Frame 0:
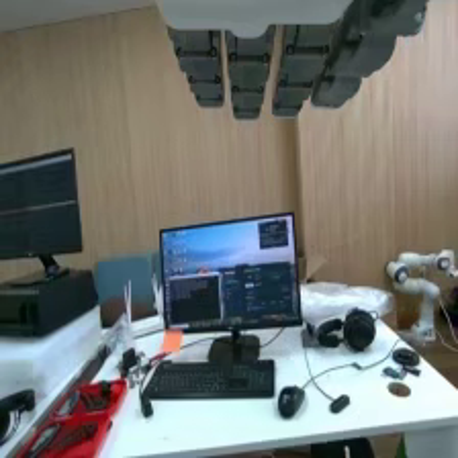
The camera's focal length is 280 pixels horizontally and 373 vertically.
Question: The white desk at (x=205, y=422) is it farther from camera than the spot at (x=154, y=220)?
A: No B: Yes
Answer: A

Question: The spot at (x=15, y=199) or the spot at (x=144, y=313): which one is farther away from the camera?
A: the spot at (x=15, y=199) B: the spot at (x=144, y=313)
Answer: B

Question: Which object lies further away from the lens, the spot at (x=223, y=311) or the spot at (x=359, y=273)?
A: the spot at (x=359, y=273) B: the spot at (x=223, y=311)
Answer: A

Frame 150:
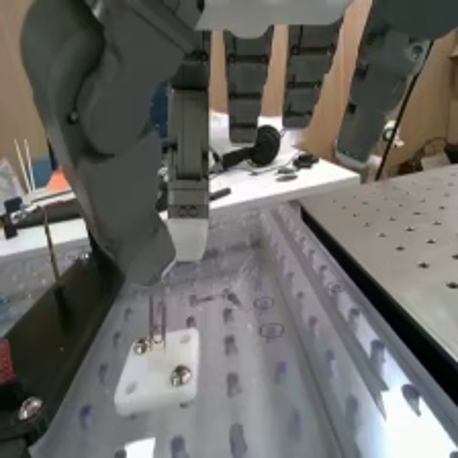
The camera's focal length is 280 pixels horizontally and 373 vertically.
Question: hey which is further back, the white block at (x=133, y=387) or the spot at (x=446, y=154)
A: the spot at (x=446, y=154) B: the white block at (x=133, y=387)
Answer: A

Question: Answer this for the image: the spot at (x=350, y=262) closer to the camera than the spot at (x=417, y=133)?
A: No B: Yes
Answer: B

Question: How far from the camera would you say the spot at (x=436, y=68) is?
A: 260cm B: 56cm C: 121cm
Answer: A

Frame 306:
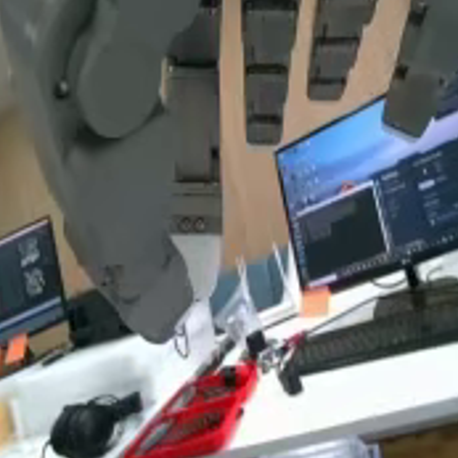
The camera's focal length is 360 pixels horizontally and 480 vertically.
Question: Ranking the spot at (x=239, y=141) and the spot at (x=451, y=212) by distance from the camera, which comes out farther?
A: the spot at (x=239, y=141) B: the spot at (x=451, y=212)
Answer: A

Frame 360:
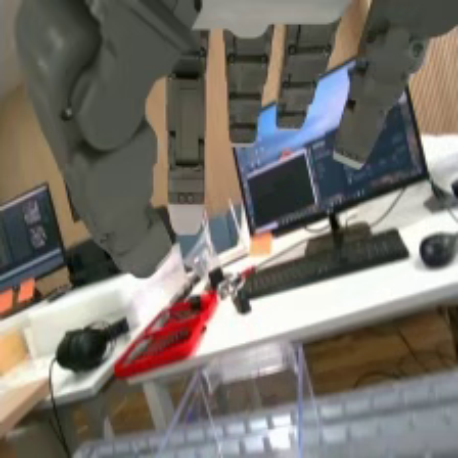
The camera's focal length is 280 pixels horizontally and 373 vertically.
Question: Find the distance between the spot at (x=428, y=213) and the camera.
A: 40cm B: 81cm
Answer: B

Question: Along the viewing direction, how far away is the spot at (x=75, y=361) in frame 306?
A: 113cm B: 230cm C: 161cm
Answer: A

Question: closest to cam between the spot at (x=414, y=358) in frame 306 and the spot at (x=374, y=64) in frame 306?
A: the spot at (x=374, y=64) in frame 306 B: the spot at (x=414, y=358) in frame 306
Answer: B

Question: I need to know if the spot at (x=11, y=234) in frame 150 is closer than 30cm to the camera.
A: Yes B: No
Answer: B

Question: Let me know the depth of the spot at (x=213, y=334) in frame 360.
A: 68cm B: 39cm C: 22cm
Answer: A

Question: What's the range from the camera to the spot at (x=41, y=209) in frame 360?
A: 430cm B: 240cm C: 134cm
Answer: C

